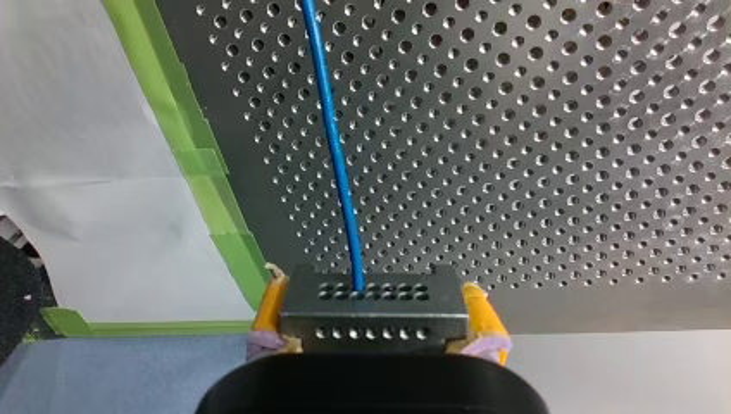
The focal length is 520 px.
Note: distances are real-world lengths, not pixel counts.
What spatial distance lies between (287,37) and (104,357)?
0.546 m

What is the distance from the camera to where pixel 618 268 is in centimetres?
43.0

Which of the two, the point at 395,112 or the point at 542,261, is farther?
the point at 542,261

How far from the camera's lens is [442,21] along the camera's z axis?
1.075 feet

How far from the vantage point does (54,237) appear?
1.849 feet

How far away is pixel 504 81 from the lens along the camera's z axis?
1.135 feet

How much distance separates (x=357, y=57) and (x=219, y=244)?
0.239 metres

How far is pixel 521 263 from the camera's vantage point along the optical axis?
1.468ft

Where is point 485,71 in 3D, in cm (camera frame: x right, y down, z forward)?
(7.8, -9.9, 34.3)

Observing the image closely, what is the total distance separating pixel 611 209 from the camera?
1.295ft

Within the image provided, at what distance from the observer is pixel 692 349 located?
18.90 inches

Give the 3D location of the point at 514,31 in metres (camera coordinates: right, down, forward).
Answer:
(0.091, -0.118, 0.324)

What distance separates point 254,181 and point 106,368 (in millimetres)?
433

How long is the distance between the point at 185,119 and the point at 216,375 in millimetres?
398

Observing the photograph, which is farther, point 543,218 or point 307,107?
point 543,218

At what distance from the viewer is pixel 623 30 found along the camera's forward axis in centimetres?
31.3

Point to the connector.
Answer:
(371,314)

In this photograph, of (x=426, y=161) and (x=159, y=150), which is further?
(x=159, y=150)
